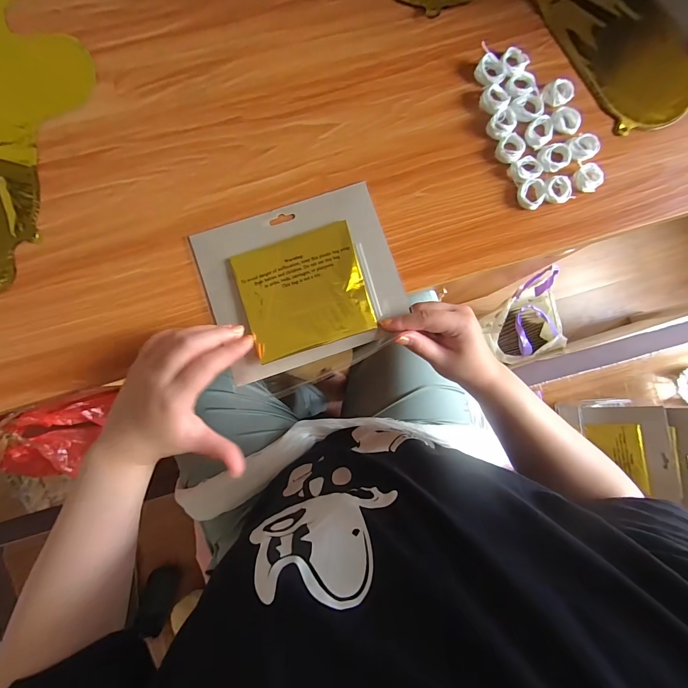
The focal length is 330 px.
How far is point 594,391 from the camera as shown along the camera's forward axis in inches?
27.08

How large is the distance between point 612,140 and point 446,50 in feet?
0.685

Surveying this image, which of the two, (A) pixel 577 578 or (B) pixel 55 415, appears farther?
(B) pixel 55 415

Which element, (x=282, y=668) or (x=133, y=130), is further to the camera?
(x=133, y=130)

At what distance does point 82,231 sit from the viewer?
0.342 m

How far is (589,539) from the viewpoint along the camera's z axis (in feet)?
0.710

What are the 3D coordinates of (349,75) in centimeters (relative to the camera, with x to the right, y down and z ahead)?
(0.6, -29.5, 36.7)

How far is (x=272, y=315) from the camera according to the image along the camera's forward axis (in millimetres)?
334

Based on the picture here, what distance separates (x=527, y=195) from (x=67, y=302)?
1.595 ft

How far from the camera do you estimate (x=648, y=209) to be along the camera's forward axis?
1.181 ft

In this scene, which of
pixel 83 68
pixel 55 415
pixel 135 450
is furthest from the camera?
pixel 55 415

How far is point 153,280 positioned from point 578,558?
0.413 metres

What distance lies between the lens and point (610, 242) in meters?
1.058

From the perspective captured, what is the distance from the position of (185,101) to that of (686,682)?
1.834ft

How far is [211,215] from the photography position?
0.350 meters

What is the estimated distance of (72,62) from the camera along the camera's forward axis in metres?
0.353

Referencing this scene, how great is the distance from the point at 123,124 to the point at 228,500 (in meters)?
0.490

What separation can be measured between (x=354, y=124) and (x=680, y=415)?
73.3 centimetres

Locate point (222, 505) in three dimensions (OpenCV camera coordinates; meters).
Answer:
(-0.180, 0.240, 0.496)

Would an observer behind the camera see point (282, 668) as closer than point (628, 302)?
Yes

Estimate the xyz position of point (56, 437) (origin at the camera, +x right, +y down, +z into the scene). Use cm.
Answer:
(-42.0, 13.6, 48.8)

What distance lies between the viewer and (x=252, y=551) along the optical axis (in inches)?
10.19

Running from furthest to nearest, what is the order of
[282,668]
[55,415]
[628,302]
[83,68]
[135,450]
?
[628,302]
[55,415]
[83,68]
[135,450]
[282,668]
